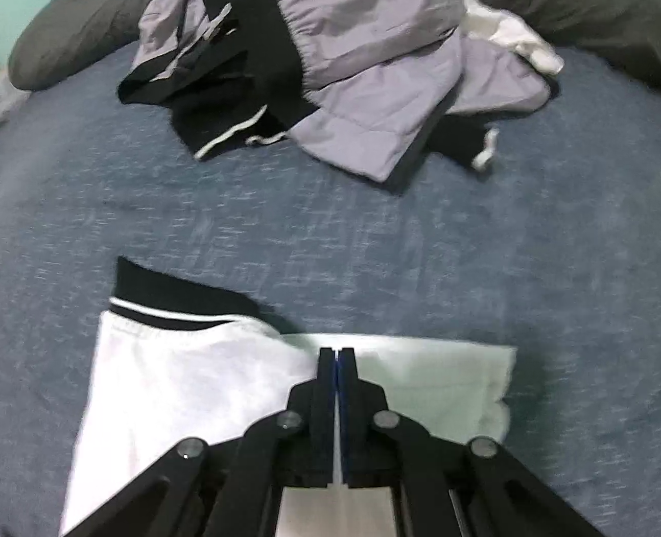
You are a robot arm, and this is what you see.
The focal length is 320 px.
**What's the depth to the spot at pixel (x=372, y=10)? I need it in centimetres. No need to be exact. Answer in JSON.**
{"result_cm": 20}

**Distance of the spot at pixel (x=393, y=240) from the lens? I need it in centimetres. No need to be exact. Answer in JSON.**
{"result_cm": 18}

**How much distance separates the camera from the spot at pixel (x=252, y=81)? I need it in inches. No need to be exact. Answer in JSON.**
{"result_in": 9}

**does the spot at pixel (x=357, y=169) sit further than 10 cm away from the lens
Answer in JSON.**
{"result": true}

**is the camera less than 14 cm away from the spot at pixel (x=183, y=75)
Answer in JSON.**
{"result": false}

